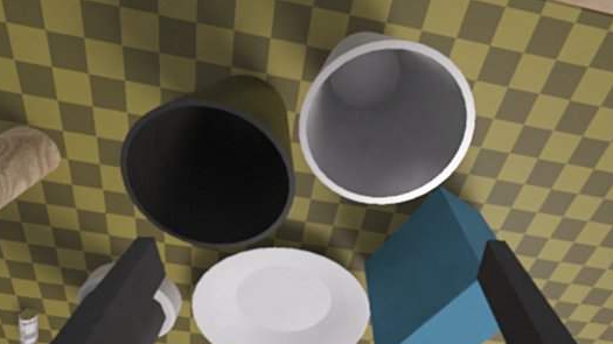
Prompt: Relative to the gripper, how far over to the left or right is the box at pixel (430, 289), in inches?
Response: 2.7 right

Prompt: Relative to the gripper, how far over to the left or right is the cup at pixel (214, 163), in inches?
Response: 3.2 left

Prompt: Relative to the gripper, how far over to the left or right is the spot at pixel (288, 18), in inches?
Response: 1.0 left

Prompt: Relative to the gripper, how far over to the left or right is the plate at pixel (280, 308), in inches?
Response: 1.9 left

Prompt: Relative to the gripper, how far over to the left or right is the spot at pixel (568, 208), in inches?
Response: 8.1 right

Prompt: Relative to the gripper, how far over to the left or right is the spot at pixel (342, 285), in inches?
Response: 0.5 right

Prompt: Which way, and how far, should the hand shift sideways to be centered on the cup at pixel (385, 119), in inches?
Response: 1.5 right

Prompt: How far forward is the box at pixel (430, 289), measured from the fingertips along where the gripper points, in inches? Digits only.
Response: 3.8

